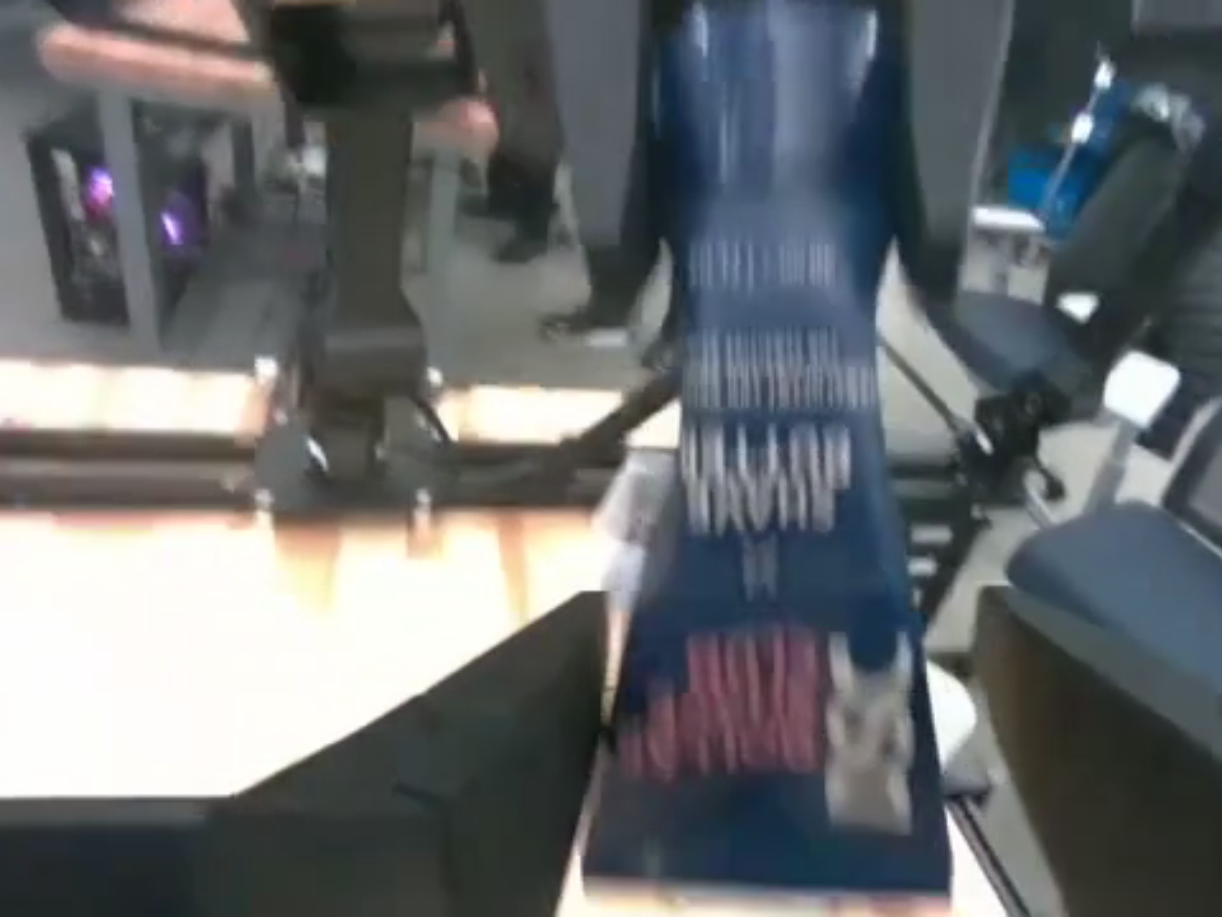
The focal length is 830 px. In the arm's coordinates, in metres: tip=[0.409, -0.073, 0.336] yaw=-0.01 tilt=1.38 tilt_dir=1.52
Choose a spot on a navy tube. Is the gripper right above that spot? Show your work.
Navy tube: at (775, 510)
Where the gripper would land: (804, 610)
Offset right in the picture ≈ -0.011 m
Offset up in the picture ≈ -0.011 m (as if seen from straight overhead; perspective puts the point's pixel above the landing spot)
Picture right, in the arm's axes = (cos(yaw), sin(yaw)) = (cos(-0.01), sin(-0.01)) = (1.000, -0.010)
Picture up, in the arm's axes = (-sin(yaw), cos(yaw)) = (0.010, 1.000)
Move = offset right × picture right + offset up × picture up = -0.011 × (1.000, -0.010) + (-0.011) × (0.010, 1.000) = (-0.011, -0.011) m
Goal = tip + move = (0.409, -0.073) + (-0.011, -0.011) = (0.398, -0.084) m
Distance to move = √((-0.011)² + (-0.011)²) = 0.016 m
Lined up (within 0.02 m)? 0.016 < 0.02, so yes
